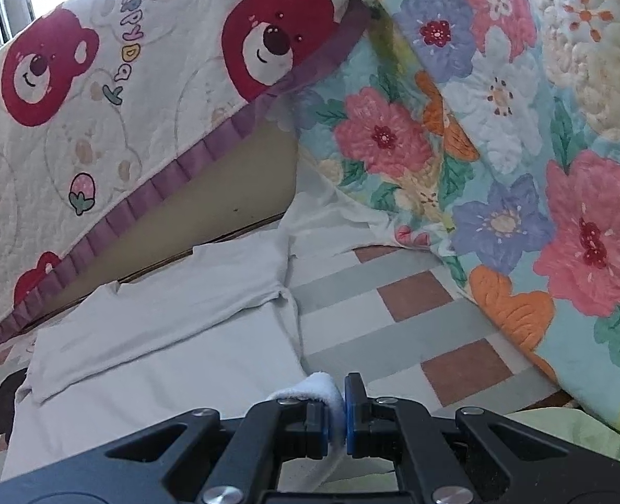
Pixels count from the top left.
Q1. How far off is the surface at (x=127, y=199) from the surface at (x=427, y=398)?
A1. 59.8 centimetres.

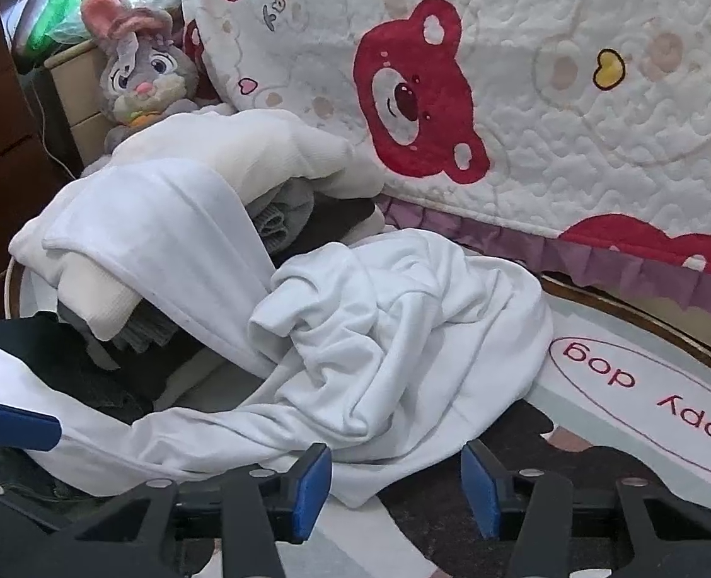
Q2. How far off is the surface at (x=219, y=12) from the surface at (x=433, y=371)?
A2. 92.1 centimetres.

